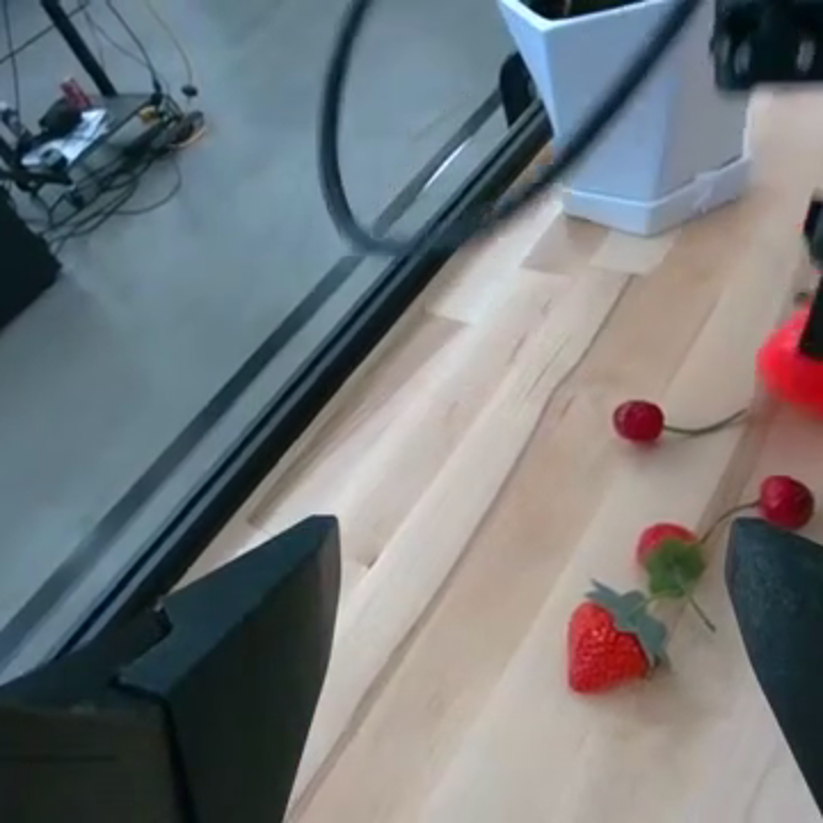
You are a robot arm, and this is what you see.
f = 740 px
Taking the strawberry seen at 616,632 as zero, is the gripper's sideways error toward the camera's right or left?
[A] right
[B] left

B

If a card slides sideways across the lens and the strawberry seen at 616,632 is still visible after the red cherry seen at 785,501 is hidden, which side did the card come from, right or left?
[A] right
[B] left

A

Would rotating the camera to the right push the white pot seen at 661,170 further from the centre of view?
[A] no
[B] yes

A

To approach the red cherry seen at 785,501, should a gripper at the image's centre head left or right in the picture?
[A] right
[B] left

A

